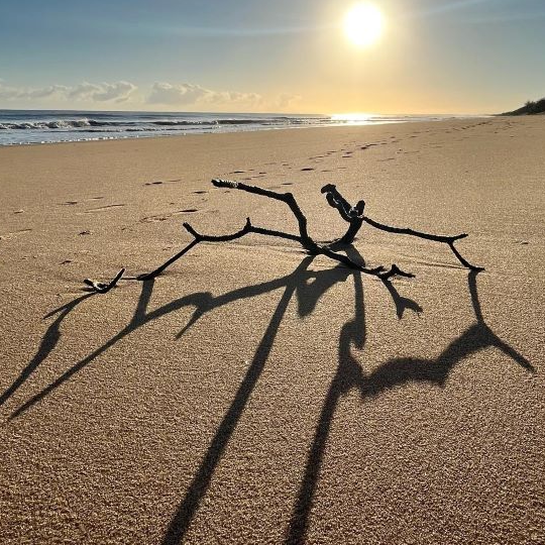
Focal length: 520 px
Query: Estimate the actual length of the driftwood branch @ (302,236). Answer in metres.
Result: Roughly 0.88 meters.
